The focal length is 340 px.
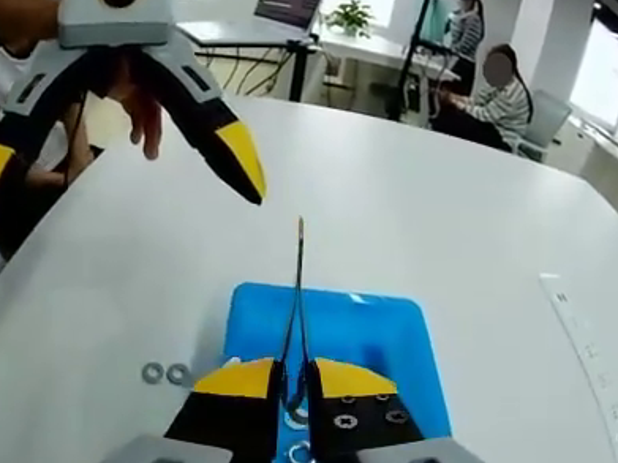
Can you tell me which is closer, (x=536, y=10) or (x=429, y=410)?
(x=429, y=410)

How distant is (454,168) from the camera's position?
0.554 meters

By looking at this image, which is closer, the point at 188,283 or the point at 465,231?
the point at 188,283

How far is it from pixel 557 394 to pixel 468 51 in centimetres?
205.5

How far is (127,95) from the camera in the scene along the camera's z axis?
211 millimetres

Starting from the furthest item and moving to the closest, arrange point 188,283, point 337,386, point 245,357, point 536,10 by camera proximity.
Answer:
point 536,10 > point 188,283 > point 245,357 > point 337,386

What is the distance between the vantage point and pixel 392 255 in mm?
334

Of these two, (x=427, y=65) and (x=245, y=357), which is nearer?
(x=245, y=357)

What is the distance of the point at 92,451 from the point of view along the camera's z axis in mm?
134

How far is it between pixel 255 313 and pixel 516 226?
16.52 inches

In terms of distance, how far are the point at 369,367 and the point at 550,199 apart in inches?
23.27

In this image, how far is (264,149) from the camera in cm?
46.1

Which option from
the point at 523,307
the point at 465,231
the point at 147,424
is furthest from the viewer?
the point at 465,231

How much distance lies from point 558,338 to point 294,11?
838mm

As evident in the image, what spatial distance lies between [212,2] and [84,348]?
4.412m

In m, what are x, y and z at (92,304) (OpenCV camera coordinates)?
(-0.166, 0.059, 0.214)

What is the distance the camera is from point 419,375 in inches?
7.25

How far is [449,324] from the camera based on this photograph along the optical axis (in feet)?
0.895

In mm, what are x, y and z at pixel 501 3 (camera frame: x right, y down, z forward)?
(2501, -2830, 2975)

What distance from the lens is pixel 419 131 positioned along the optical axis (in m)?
0.674

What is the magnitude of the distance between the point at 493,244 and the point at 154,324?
395mm

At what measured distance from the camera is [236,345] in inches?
7.29

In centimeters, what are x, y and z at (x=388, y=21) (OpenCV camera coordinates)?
(100.1, -257.1, 344.5)
